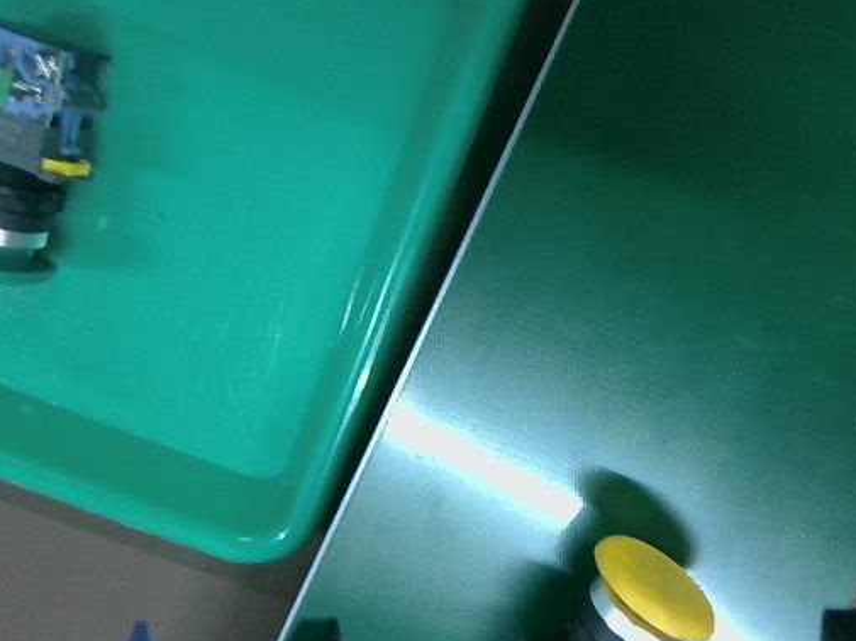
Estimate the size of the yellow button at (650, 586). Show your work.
Real size ≈ 3.7 cm
Edge pixels: (603, 539), (703, 640)
Apparent size = √((703 − 603)² + (640 − 539)²) = 142 px
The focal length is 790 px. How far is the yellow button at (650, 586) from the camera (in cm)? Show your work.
Distance from the camera = focal length × real size ÷ apparent size = 790 × 3.7 ÷ 142 = 20.6 cm
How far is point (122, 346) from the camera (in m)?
0.282
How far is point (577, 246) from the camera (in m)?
0.209
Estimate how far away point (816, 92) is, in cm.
19.9
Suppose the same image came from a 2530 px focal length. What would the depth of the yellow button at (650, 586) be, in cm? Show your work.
Distance from the camera = focal length × real size ÷ apparent size = 2530 × 3.7 ÷ 142 = 65.9 cm
